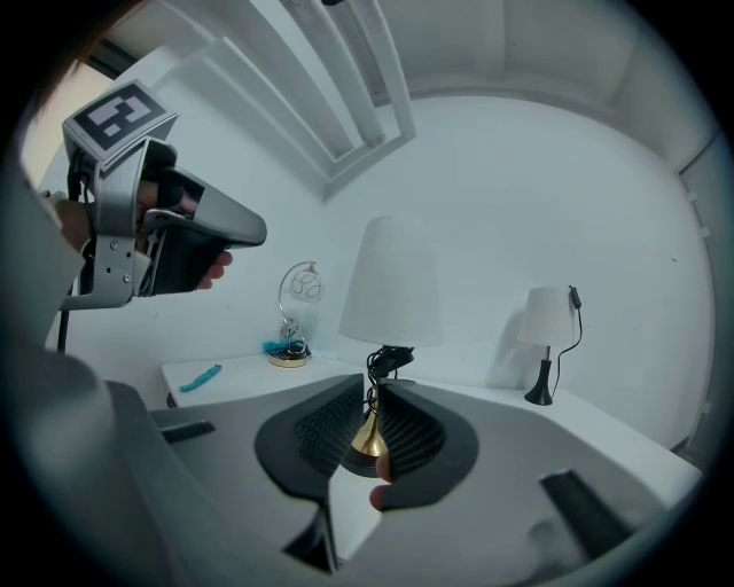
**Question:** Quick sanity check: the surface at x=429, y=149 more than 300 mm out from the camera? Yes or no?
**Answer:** Yes

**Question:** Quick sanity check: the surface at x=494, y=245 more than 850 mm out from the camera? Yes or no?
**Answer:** No

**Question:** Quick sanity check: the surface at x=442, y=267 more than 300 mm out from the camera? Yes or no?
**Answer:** Yes

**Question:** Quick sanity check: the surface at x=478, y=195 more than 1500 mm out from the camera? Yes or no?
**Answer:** No

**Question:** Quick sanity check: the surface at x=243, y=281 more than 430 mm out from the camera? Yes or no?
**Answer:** Yes

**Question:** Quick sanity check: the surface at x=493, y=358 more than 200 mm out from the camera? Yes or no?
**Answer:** Yes

